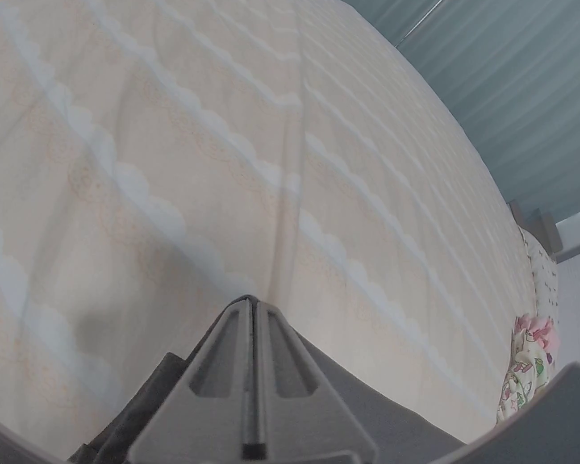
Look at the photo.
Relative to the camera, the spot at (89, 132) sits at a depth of 9.2 cm.
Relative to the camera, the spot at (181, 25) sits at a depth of 15.2 cm.
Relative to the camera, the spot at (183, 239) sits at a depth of 11.2 cm.
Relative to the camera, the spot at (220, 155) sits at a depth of 14.0 cm.
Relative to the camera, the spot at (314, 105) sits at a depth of 22.0 cm.
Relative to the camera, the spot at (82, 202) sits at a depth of 8.5 cm.
